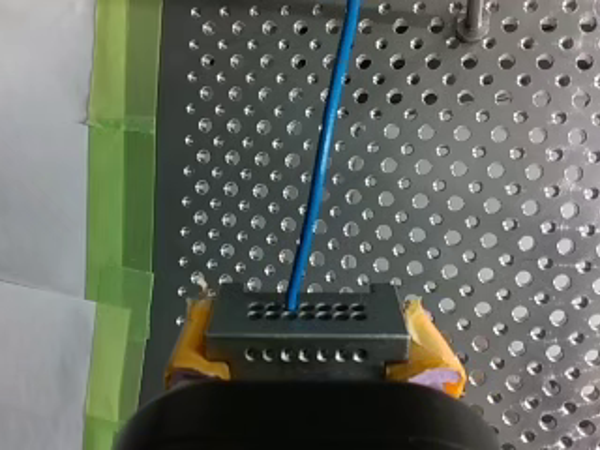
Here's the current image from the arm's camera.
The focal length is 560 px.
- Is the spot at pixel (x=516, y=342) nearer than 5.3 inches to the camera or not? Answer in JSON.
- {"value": false}
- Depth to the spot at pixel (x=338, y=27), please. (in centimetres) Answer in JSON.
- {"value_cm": 34.9}
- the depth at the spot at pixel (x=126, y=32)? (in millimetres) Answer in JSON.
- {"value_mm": 379}
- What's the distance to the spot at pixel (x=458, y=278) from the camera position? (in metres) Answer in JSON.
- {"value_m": 0.330}
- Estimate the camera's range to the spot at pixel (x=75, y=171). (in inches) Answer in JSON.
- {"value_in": 15.5}
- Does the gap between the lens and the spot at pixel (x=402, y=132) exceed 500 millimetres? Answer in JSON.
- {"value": false}
